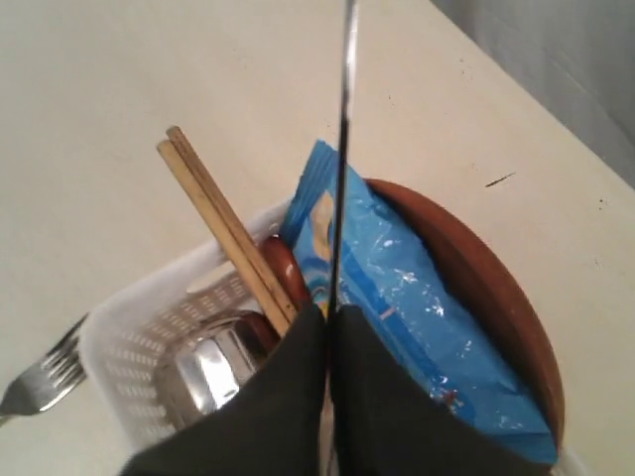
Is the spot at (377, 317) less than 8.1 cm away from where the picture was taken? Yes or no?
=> No
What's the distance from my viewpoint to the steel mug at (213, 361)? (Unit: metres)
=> 0.229 m
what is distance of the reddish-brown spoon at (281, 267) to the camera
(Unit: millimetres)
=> 223 mm
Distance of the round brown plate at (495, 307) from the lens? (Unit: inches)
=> 6.6 in
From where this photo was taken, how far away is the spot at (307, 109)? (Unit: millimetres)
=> 349 mm
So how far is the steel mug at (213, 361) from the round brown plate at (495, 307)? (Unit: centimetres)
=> 13.0 cm
